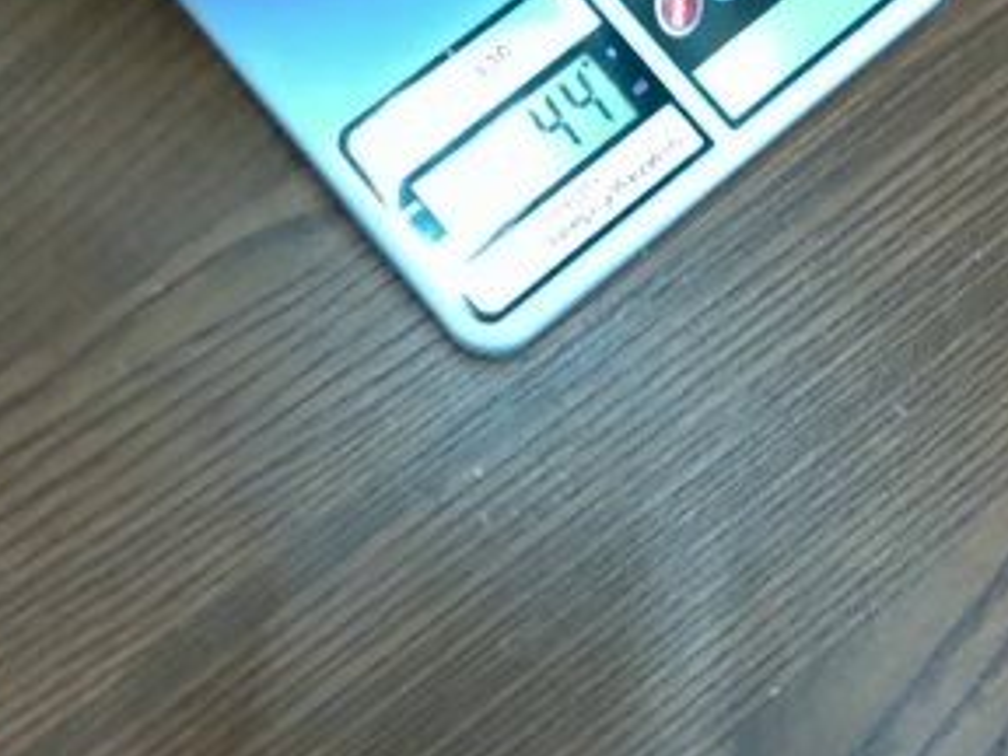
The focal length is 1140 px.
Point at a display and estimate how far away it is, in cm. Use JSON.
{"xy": [558, 124], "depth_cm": 25.9}
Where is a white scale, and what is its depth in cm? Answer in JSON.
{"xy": [533, 47], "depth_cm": 26.2}
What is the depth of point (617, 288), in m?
0.268
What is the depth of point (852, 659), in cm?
24.7
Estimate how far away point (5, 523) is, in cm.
25.5
